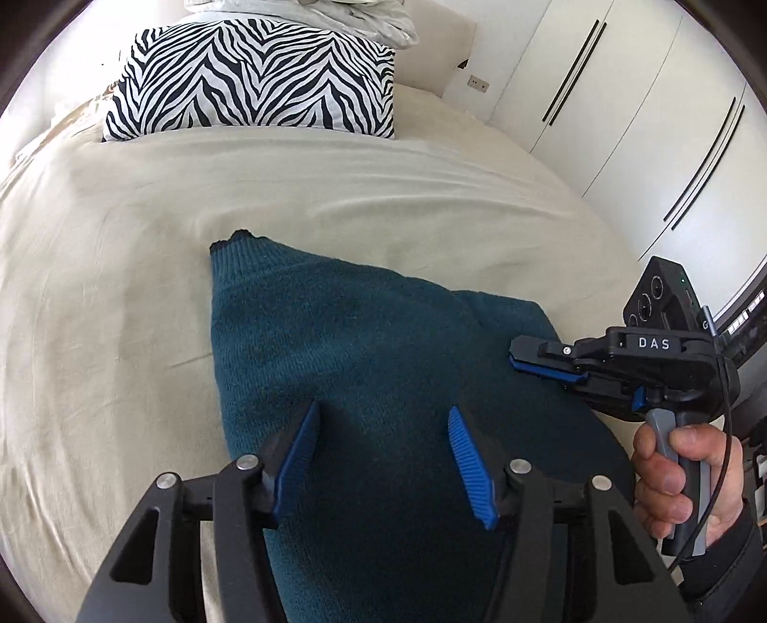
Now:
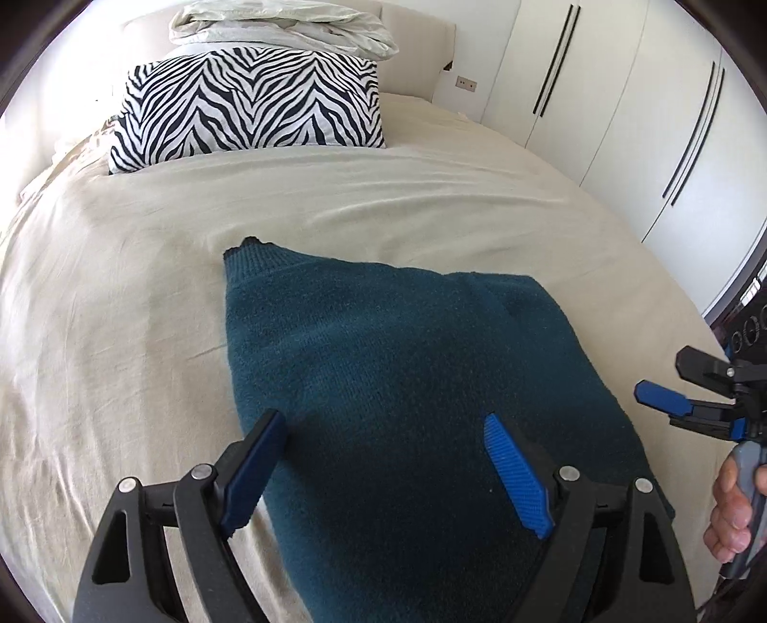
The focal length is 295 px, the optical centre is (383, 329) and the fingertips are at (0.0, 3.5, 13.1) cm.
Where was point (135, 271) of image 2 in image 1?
[115, 254]
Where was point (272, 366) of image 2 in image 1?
[271, 392]
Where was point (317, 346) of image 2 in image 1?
[323, 372]
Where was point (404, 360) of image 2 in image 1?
[417, 390]
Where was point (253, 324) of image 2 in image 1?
[246, 336]
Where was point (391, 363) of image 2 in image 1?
[403, 394]
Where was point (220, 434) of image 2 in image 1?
[203, 462]
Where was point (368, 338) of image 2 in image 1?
[379, 361]
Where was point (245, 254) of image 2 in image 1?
[236, 249]
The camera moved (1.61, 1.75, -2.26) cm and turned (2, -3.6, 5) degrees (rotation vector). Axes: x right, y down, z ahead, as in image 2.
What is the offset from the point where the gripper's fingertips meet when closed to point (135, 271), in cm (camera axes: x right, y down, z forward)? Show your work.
Match in image 1: (115, 254)
Lens distortion: too large to triangulate
Estimated depth ≈ 18.8 cm
Right of the camera ≈ -21.8 cm
Down from the camera ≈ -5.1 cm
From the fingertips = (right, down, depth) - fingertips = (-21.8, -5.1, 18.8) - (0.0, 3.5, 13.1) = (-21.8, -8.6, 5.7) cm
Between the fingers? no
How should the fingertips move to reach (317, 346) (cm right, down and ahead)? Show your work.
Match in image 1: (323, 372)
Lens distortion: small
Corrected for the turn = (323, 372) rotated by (-2, 3.6, -5) degrees = (346, 386)
Shift in y = 386 - 346 = 40 px
Pixels from centre = 386 - 329 = 57 px
Depth = (focal length · move down - pixels from centre · move ahead) / shift = (295 · 1.75 - 57 · (-2.26)) / 40 = (516.25 - (-128.82)) / 40 = 645.07 / 40 = 16.1 cm
Right of the camera = (x - centre x) · depth / focal length = (317 - 383) · 16.1 / 295 = -3.6 cm
Down from the camera = (y - centre y) · depth / focal length = (346 - 329) · 16.1 / 295 = 0.9 cm
From the fingertips = (right, down, depth) - fingertips = (-3.6, 0.9, 16.1) - (0.0, 3.5, 13.1) = (-3.6, -2.6, 3.0) cm
Between the fingers? no
